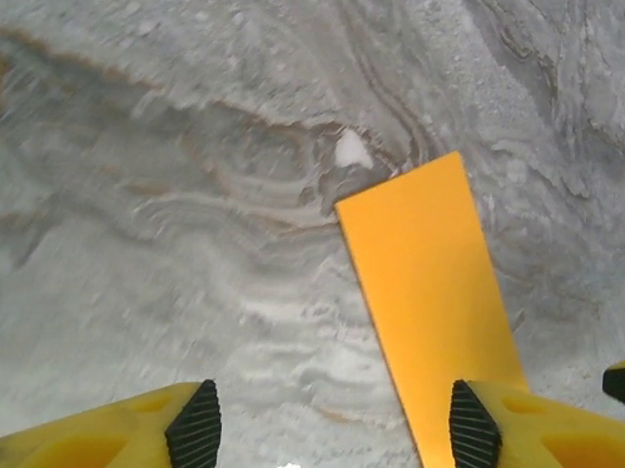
distance from camera to the paper at [428, 285] (cm) = 24.1
distance from camera to point [363, 190] (cm) = 22.2
distance from camera to point [84, 458] (cm) = 7.3
distance from camera to point [43, 88] (cm) = 14.8
distance from camera to point [427, 288] (cm) = 24.0
distance from camera to point [269, 409] (cm) = 18.4
range to point [531, 40] (cm) = 32.2
point [191, 38] distance from viewpoint (cm) = 17.7
